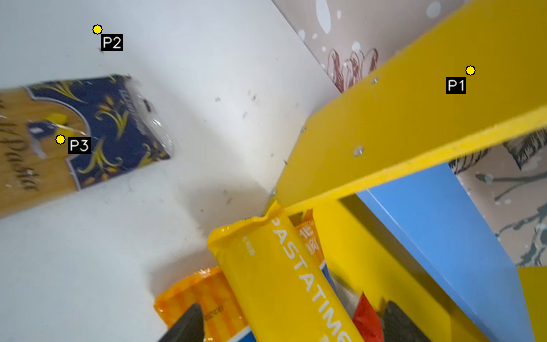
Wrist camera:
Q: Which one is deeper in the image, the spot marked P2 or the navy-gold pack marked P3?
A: spot marked P2
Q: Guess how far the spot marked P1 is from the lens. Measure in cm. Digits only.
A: 17.1
